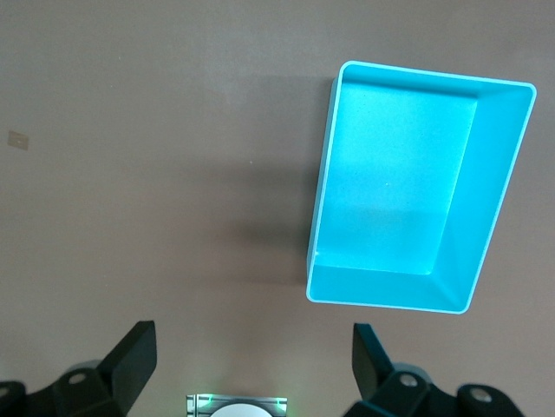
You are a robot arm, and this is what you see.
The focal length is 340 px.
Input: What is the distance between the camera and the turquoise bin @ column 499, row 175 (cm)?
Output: 43.6 cm.
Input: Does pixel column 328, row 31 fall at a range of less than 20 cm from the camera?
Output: No.
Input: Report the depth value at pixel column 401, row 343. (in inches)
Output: 24.4 in.
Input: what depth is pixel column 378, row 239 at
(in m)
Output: 0.560 m.
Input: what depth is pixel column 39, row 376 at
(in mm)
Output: 632 mm.
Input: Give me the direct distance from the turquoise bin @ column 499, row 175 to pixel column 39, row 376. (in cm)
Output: 85.2 cm.
